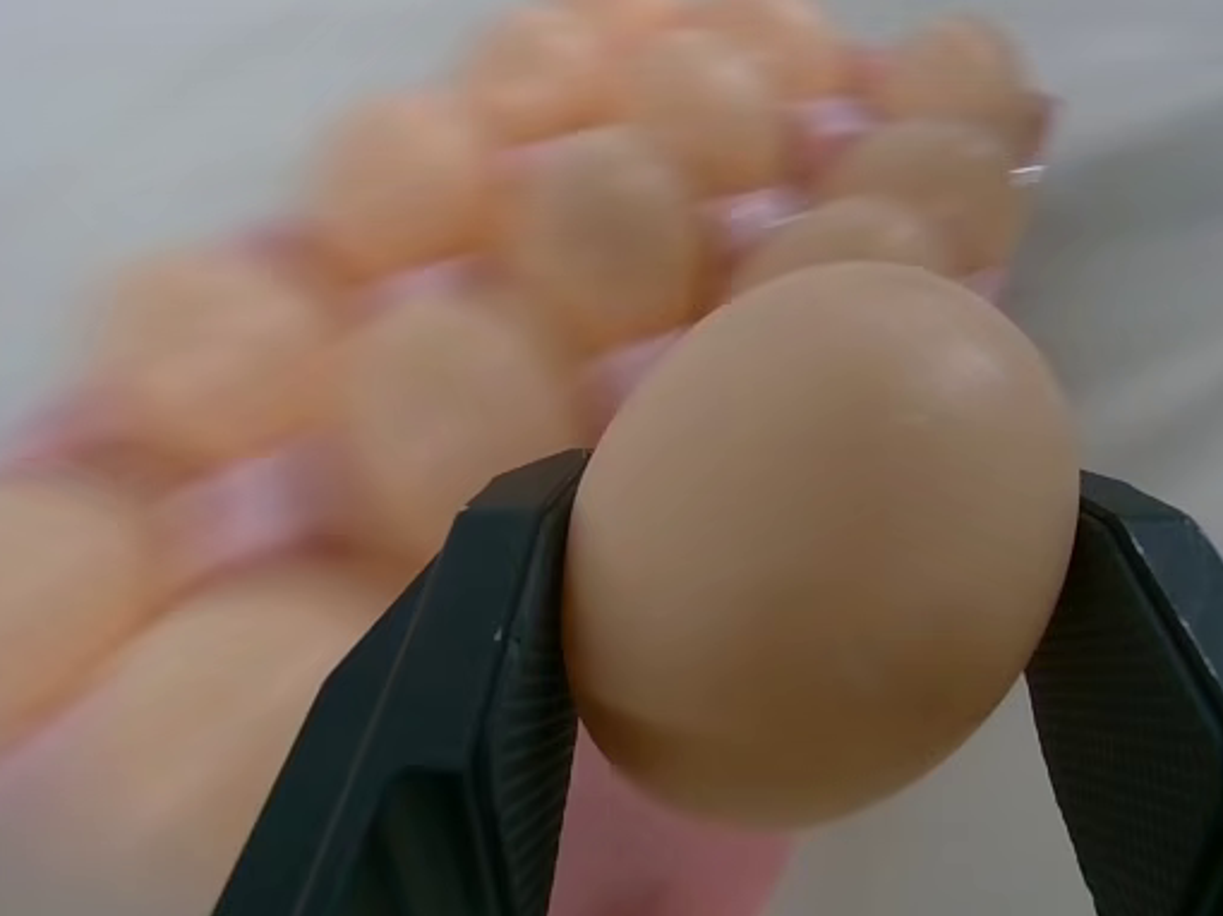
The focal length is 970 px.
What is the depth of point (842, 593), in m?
0.07
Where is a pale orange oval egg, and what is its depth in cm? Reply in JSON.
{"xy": [823, 516], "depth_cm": 7.2}
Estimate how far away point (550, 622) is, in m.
0.07
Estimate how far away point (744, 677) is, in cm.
7.1
